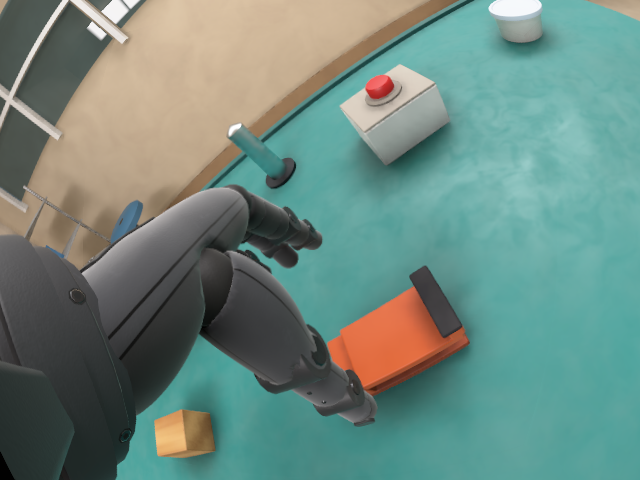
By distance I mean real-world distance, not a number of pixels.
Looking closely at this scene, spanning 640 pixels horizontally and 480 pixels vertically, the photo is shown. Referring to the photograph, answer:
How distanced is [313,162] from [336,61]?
7.291 ft

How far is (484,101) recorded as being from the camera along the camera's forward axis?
33.5cm

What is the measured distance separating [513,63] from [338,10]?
223.8 cm

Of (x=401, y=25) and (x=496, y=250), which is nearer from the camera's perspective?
(x=496, y=250)

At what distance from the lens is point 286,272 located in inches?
15.49

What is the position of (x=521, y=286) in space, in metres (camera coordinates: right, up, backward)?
(0.176, -0.041, -0.221)

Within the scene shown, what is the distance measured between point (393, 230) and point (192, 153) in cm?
259.6

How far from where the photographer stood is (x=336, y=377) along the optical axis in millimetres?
114

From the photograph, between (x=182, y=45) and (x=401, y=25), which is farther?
(x=401, y=25)

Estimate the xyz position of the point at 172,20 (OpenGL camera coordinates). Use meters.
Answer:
(-1.091, 1.624, -1.633)

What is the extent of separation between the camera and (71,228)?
2.520 m

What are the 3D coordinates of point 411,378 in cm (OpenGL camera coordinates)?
(8.1, -12.3, -24.1)

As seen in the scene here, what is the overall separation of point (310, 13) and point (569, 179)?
7.907 feet

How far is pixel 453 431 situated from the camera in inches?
7.74

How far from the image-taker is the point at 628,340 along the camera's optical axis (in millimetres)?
140

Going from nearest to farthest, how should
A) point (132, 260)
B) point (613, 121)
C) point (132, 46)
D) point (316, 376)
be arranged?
point (132, 260) < point (316, 376) < point (613, 121) < point (132, 46)

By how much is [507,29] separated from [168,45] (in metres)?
2.332

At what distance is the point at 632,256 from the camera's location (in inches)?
6.37

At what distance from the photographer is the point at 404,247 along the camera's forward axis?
0.311 metres

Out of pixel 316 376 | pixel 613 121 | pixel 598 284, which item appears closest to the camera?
pixel 316 376

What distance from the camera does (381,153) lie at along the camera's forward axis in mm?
364

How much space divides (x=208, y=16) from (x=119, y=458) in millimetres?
2507

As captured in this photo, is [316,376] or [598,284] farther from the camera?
[598,284]
